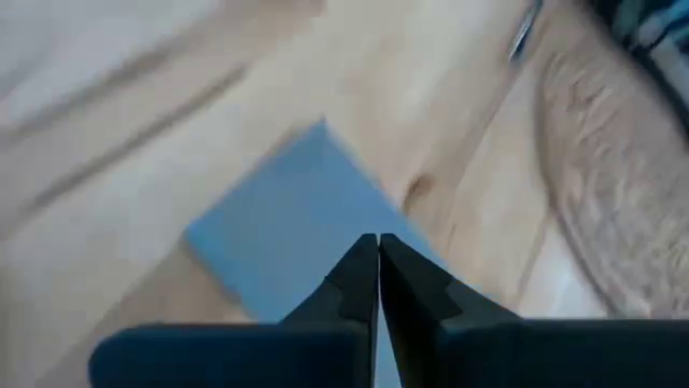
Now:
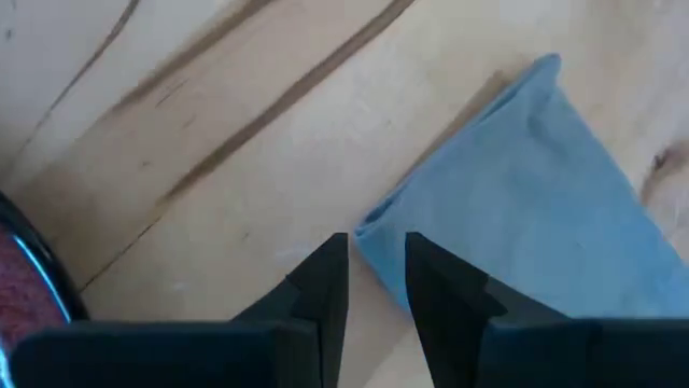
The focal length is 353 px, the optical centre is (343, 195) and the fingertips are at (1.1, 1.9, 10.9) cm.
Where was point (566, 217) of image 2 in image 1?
[351, 220]
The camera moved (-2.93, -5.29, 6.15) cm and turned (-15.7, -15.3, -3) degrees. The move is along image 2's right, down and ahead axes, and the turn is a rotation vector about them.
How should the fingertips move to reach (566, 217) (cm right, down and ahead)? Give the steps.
Match in image 1: (351, 220)
Lens distortion: small
Without the rotation = (351, 220) rotated by (15.7, 15.3, 3) degrees = (451, 124)
Disparity in x = 451 - 566 = -115 px
Pixels from centre = 451 - 343 = 108 px
Depth = (focal length * move right - pixels from centre * move ahead) / disparity = (353 * (-2.93) - 108 * 6.15) / (-115) = (-1034.29 - 664.2) / (-115) = -1698.49 / (-115) = 14.8 cm
Right of the camera = (x - centre x) * depth / focal length = (566 - 343) * 14.8 / 353 = 9.3 cm
Down from the camera = (y - centre y) * depth / focal length = (217 - 195) * 14.8 / 353 = 0.9 cm
From the fingertips = (right, down, depth) - fingertips = (9.3, 0.9, 14.8) - (1.1, 1.9, 10.9) = (8.2, -1.0, 3.9) cm
Between the fingers? no
